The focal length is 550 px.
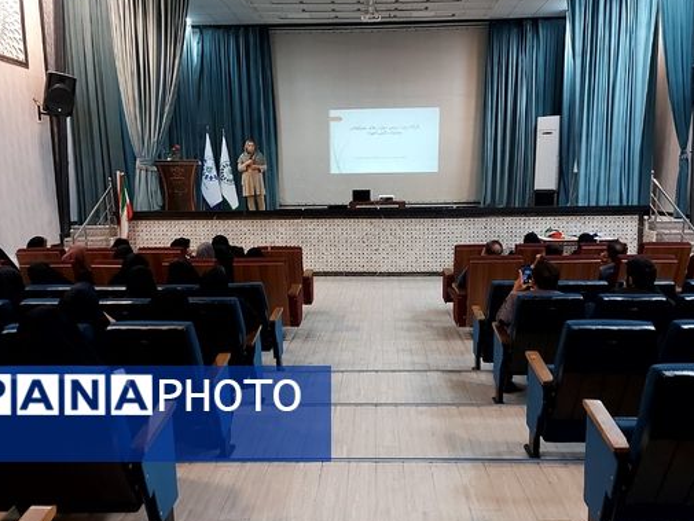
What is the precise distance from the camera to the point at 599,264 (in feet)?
15.9

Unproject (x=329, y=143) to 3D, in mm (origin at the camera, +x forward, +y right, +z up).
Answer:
(11817, -377, 2484)

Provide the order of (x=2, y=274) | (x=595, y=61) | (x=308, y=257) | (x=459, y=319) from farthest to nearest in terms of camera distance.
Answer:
(x=595, y=61)
(x=308, y=257)
(x=459, y=319)
(x=2, y=274)

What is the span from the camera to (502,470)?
274 centimetres

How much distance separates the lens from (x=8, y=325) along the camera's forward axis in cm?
294

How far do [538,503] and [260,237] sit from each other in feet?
19.9

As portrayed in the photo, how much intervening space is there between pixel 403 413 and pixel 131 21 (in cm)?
794

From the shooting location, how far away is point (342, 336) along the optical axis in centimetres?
519

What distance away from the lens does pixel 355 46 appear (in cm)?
1150

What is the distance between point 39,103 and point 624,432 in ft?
29.3

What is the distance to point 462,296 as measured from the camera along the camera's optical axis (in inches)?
202

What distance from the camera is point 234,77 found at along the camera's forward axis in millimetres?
11496

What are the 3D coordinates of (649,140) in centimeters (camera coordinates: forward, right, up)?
(1001, 549, 217)

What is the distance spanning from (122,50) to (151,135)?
1.35 m

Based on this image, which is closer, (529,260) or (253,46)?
(529,260)

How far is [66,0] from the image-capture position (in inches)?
385

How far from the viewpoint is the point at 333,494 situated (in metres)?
2.57

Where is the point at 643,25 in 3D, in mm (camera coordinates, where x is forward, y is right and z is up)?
(9676, 5201, 4116)

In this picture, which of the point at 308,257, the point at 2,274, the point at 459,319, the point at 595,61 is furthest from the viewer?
the point at 595,61

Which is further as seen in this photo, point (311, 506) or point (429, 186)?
point (429, 186)

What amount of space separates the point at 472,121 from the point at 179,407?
33.4 ft

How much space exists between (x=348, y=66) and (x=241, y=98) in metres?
2.32

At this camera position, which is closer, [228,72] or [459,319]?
[459,319]
